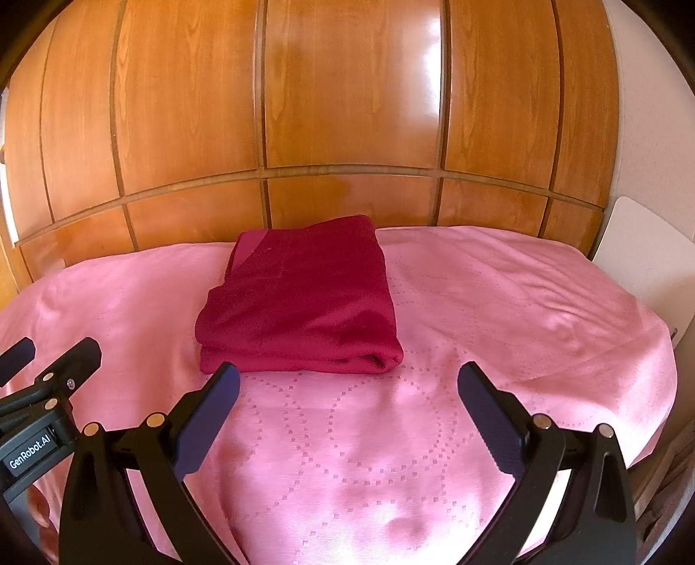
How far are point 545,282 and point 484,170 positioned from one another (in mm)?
293

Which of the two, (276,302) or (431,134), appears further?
(431,134)

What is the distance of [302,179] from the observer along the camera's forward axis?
0.508m

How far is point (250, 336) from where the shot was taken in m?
0.226

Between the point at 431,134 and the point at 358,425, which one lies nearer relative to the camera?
the point at 358,425

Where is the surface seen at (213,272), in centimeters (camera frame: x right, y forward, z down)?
(-21.9, 40.4, -3.0)

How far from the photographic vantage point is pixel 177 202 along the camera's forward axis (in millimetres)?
496

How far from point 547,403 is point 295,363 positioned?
0.257 metres

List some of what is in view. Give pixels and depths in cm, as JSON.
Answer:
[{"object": "pink bedspread", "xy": [500, 313], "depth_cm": 32.6}, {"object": "dark red garment", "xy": [304, 304], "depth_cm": 25.0}, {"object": "glossy wooden panelled headboard", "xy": [348, 109], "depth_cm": 43.4}]

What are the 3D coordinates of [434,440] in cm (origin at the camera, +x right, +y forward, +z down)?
(7.3, 18.7, 12.3)

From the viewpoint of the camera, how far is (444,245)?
18.98 inches

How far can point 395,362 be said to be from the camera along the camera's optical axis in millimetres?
244

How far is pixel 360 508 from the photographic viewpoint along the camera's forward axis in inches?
5.60

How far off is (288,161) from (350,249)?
0.944 ft

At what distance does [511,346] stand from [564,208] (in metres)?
0.600

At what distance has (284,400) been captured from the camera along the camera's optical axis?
222mm

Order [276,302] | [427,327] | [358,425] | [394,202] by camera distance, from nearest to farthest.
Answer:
[358,425]
[276,302]
[427,327]
[394,202]

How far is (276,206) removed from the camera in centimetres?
53.5
